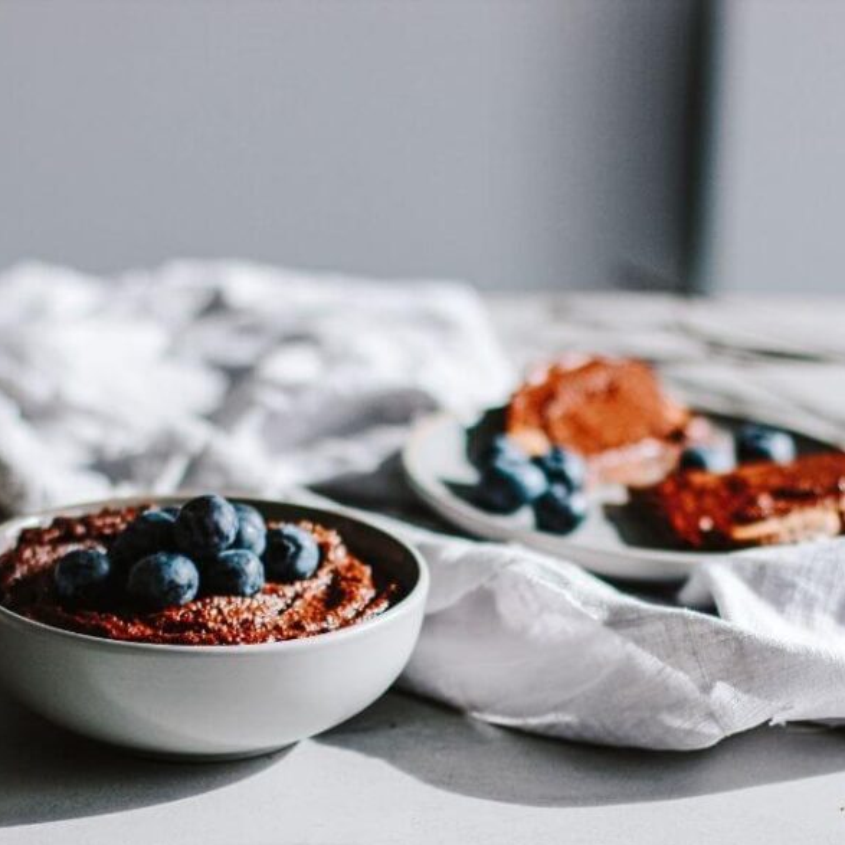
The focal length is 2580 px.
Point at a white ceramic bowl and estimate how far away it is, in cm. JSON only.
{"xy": [199, 677], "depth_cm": 69.8}
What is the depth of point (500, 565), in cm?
79.4
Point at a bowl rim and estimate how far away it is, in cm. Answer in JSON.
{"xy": [222, 649], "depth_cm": 69.5}
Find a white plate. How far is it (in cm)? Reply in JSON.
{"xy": [575, 547], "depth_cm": 84.4}
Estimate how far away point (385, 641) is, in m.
0.726
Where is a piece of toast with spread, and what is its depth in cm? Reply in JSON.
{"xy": [791, 497], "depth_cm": 87.6}
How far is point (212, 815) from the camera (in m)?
0.713
